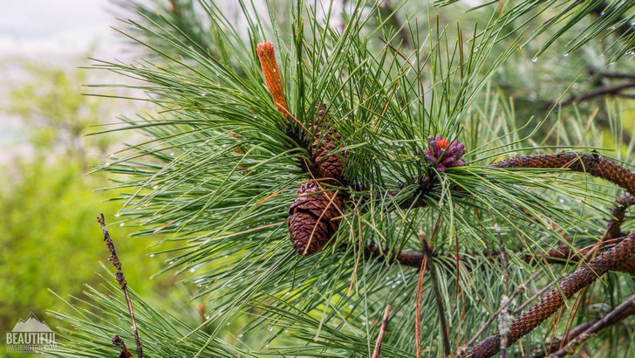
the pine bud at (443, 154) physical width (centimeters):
4.2
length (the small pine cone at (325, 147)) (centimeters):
7.4
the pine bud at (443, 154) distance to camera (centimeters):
45.6
